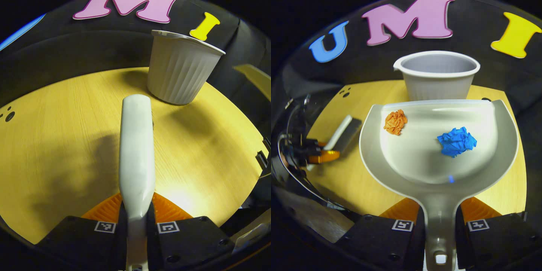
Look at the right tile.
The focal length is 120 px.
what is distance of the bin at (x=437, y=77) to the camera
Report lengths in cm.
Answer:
19.7 cm
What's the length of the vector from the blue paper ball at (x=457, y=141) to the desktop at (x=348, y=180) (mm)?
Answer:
416 mm
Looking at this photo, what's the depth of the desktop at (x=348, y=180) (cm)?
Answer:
38.8 cm
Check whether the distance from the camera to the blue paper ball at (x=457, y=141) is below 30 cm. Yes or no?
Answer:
yes
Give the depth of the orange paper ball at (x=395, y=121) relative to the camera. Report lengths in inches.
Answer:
7.9 in
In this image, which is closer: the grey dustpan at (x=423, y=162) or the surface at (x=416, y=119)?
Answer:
the grey dustpan at (x=423, y=162)
